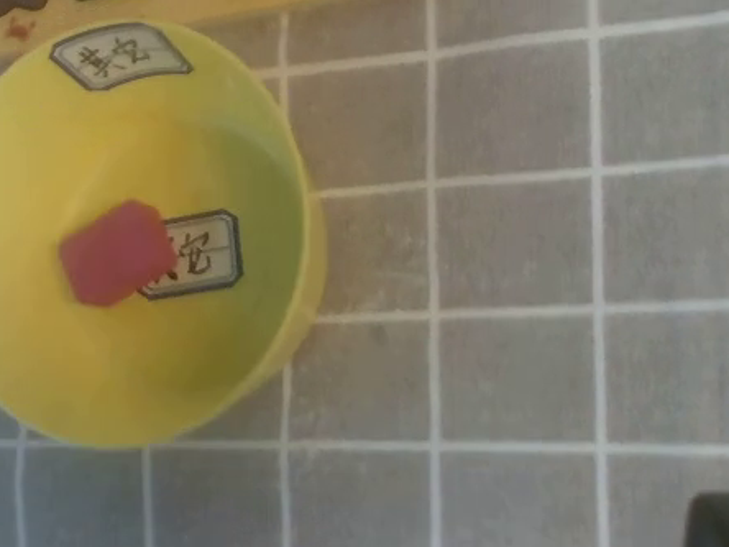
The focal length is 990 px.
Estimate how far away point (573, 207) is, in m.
0.285
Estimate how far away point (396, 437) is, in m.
0.299
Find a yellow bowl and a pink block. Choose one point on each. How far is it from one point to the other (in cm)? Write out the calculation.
Yellow bowl: at (123, 110), depth ~ 31.9 cm
Pink block: at (123, 250), depth ~ 31.6 cm
Difference in the image plane ~ 4.5 cm
Depth difference = 31.9 - 31.6 = 0.3 cm
Total distance = sqrt(difference in the image plane**2 + depth difference**2) = sqrt(4.5**2 + 0.3**2) = 4.5 cm
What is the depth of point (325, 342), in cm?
30.8
